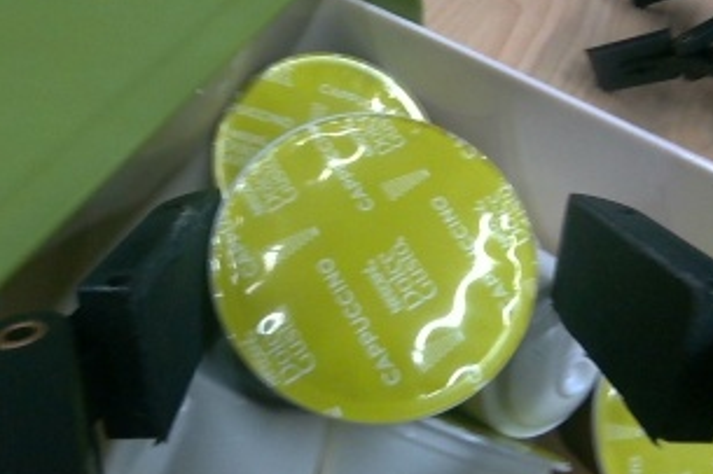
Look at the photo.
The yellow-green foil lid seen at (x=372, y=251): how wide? 5.2 cm
